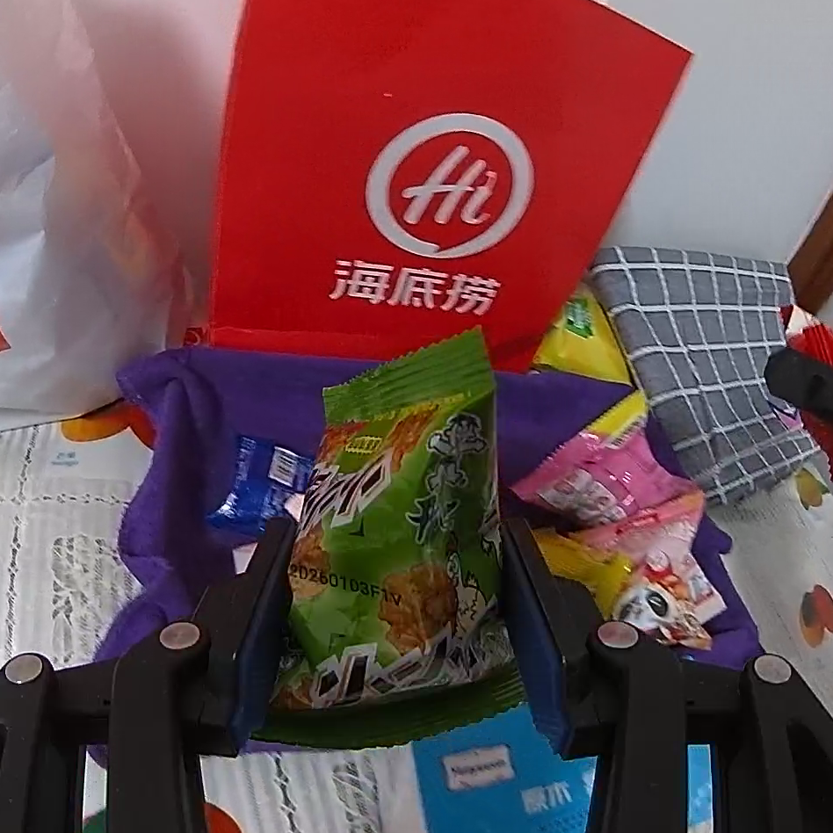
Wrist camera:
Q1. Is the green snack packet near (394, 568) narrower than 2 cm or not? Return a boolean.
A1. False

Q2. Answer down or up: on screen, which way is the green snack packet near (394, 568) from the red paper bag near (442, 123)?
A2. down

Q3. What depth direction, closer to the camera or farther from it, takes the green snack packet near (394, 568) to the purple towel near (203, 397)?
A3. farther

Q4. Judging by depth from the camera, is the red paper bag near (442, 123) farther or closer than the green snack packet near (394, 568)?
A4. farther

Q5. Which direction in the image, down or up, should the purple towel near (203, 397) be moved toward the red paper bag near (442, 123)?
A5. up

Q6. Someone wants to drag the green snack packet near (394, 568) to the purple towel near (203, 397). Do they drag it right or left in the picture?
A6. left

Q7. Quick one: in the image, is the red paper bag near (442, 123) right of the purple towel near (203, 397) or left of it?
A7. right

